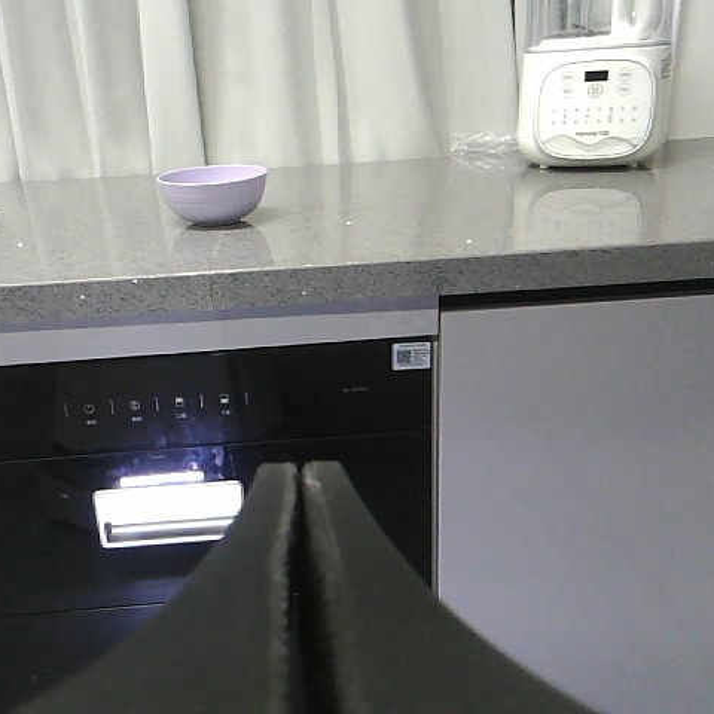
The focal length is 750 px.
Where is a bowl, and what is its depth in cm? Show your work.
Position in the image: (217, 194)
Edge pixels: (162, 195), (261, 195)
Apparent size = 261 − 162 = 99 px
True size ≈ 11.3 cm
Distance from the camera = focal length × true size ÷ apparent size = 750 × 11.3 ÷ 99 = 85.6 cm
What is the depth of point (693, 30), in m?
1.238
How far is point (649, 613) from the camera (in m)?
0.908
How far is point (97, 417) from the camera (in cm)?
78.7
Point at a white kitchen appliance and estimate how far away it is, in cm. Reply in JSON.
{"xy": [597, 55], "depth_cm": 101.7}
